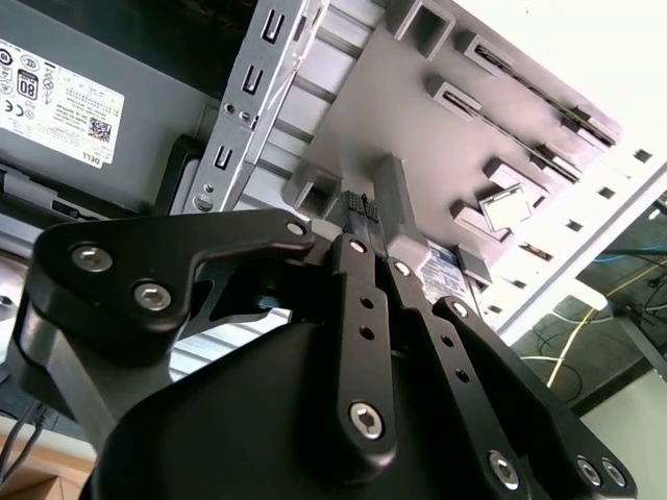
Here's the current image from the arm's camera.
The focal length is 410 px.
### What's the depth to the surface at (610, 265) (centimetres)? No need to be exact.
138

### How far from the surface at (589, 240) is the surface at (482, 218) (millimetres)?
120

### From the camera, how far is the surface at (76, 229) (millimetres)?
77

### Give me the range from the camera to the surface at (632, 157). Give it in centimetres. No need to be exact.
36

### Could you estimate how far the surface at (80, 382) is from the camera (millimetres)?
68

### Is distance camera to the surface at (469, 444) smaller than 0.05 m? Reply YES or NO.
NO

